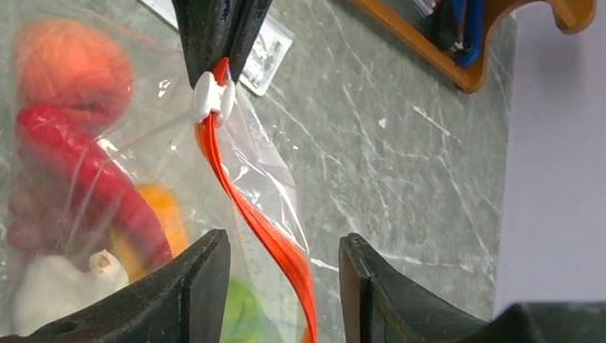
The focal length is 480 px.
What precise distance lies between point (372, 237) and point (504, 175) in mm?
307

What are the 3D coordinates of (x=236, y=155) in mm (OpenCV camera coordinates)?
(-22, -5, 160)

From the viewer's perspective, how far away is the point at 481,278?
64.0 cm

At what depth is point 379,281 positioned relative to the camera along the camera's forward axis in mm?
99

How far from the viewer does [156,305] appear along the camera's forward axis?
0.085 meters

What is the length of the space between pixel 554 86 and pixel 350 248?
0.715 m

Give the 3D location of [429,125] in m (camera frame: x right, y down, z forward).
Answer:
(0.162, -0.059, 0.610)

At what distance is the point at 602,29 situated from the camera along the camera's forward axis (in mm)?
698

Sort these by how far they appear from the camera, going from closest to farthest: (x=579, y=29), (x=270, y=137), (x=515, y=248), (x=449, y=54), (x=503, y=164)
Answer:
(x=270, y=137) < (x=579, y=29) < (x=449, y=54) < (x=515, y=248) < (x=503, y=164)

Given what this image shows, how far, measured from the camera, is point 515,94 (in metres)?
0.763

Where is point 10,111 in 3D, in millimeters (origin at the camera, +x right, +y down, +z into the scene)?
(-197, -40, 318)

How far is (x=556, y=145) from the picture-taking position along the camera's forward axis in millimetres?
680

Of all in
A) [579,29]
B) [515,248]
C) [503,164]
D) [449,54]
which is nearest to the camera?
[579,29]

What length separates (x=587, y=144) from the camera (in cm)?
64.7

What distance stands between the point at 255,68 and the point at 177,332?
37.7 centimetres

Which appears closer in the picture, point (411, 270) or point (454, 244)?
point (411, 270)

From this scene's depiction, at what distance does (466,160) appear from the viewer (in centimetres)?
65.3

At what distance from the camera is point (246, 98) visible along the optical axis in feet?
1.433

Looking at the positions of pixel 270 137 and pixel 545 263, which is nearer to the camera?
pixel 270 137

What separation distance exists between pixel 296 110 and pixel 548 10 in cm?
54.8

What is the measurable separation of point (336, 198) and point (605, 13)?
0.533m

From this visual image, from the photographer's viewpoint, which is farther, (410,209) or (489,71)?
(489,71)

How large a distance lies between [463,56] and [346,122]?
0.207 meters
